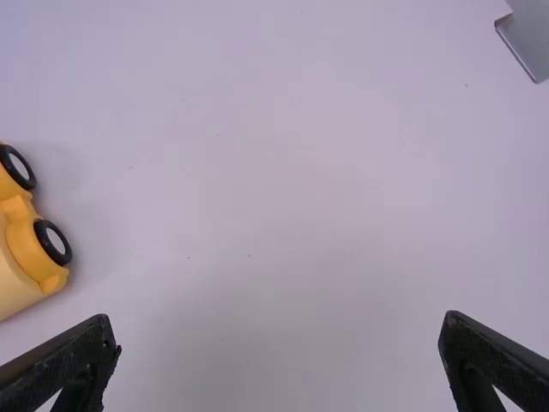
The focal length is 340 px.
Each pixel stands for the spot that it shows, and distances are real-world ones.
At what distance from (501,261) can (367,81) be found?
0.521ft

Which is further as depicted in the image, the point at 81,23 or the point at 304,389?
the point at 81,23

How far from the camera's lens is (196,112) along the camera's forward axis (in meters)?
0.223

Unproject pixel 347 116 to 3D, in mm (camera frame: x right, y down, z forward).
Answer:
(51, -67, 240)

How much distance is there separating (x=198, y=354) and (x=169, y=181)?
103mm

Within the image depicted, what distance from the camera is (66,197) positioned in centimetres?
19.7

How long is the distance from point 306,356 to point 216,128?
0.502 feet

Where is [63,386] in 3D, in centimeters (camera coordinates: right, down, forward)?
(-4.7, 4.0, 7.5)

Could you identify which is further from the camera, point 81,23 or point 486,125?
point 486,125

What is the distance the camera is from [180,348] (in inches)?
7.36

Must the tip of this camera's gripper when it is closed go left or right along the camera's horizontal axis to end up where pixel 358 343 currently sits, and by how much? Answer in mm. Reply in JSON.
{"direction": "right", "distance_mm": 49}

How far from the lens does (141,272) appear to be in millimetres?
193

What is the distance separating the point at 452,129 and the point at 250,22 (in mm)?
170

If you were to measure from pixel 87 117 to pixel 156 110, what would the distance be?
4.2cm

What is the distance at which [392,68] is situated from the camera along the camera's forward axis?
25.6 centimetres

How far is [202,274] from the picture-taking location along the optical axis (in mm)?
198

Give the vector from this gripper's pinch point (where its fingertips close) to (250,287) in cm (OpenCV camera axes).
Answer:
(-1.6, 1.1, 10.6)

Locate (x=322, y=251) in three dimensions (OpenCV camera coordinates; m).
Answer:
(0.030, 0.026, 0.213)

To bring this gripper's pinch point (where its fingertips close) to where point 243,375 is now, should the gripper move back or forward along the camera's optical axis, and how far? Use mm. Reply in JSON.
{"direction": "forward", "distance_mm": 94}

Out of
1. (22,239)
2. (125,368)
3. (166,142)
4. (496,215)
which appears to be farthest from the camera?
(496,215)

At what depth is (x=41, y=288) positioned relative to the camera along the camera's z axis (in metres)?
0.164

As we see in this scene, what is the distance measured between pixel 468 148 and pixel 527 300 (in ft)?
0.372

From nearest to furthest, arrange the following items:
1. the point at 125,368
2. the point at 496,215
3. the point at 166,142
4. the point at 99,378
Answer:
the point at 99,378 → the point at 125,368 → the point at 166,142 → the point at 496,215

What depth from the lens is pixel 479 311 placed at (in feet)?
0.720

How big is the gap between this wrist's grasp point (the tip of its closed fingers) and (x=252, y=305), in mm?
107

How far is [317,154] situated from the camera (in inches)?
9.00

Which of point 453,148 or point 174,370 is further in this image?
point 453,148
